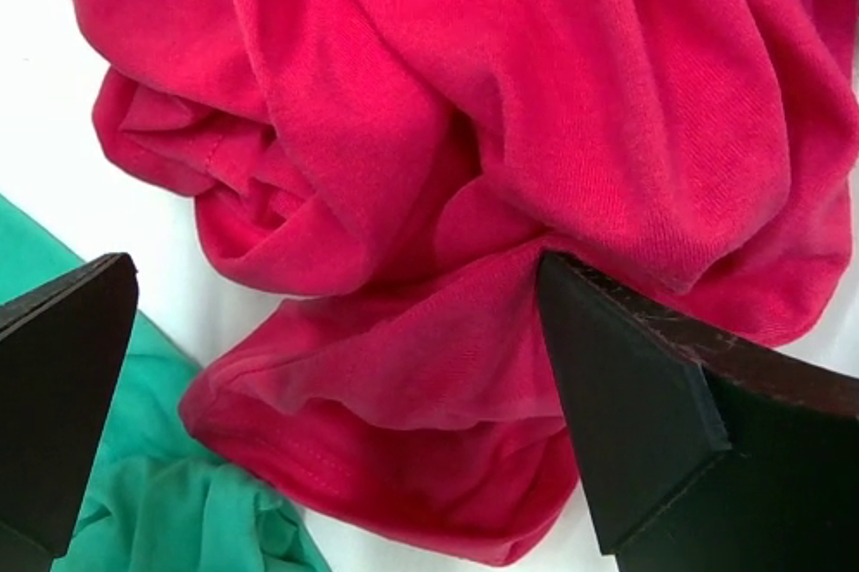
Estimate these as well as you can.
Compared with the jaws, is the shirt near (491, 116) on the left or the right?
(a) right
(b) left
a
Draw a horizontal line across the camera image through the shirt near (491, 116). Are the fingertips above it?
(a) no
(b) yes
a
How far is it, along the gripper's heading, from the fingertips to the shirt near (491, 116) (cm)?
0.9 cm
